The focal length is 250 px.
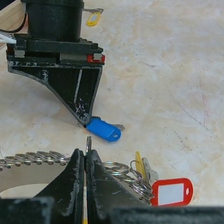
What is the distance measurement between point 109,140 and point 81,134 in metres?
0.038

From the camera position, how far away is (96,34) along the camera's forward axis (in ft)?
1.563

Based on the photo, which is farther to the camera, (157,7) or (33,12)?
(157,7)

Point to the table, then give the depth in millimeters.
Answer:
[210,65], 409 millimeters

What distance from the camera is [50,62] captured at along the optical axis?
25.5 centimetres

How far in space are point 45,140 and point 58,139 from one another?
1.6 cm

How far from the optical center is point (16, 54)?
22.6cm

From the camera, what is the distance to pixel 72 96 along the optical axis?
0.957 ft

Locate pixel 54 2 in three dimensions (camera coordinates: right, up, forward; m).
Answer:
(-0.055, 0.103, 0.237)

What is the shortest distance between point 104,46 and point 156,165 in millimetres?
246

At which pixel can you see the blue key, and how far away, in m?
(104, 130), 0.307 m

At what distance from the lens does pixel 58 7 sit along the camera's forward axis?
240 mm

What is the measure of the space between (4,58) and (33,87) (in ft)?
0.340

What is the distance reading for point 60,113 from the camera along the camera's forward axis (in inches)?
13.44

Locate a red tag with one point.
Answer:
(172, 192)

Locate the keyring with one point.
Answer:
(117, 168)

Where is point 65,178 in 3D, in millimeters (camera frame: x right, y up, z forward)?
(-19, -26, 97)

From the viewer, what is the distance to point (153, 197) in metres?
0.171

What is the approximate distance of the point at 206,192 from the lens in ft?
0.875

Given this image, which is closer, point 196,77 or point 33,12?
point 33,12

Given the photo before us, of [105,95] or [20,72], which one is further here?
[105,95]

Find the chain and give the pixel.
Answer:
[20,159]
